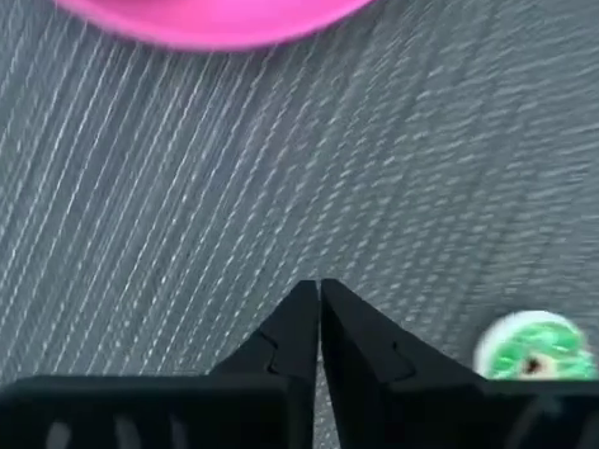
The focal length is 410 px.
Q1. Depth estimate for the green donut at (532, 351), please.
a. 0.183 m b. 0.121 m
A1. a.

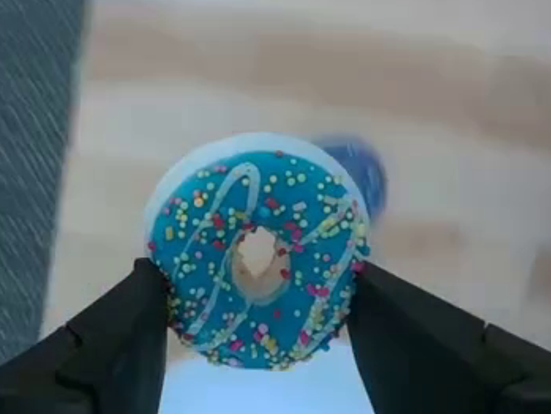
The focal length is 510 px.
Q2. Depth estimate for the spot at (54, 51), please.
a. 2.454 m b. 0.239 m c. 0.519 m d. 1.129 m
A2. b.

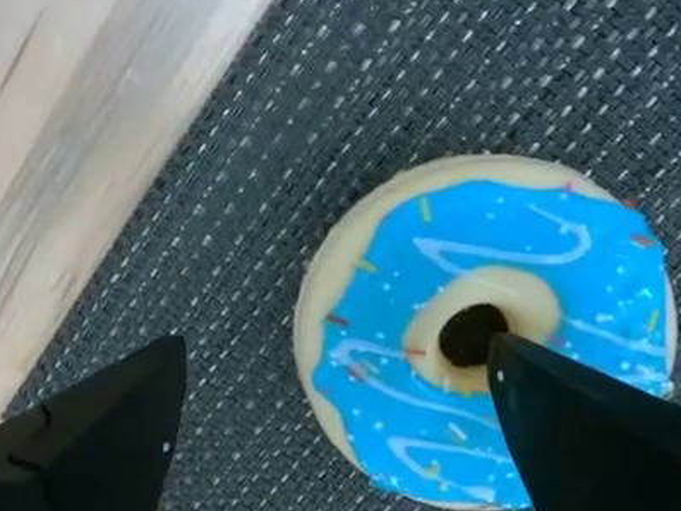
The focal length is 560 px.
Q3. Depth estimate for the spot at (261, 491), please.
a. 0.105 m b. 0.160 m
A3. b.

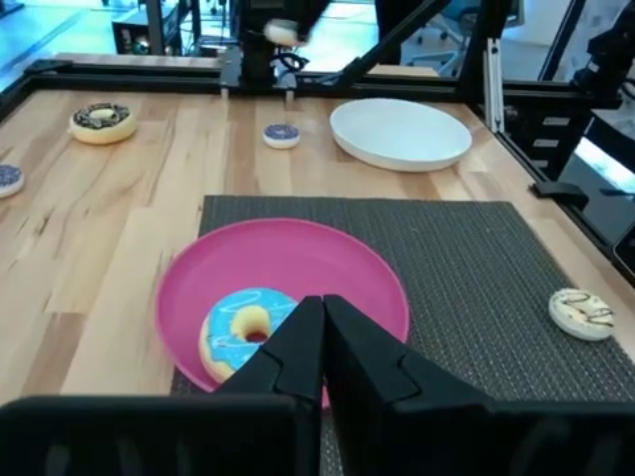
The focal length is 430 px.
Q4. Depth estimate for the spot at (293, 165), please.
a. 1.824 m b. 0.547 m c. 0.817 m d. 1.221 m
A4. b.

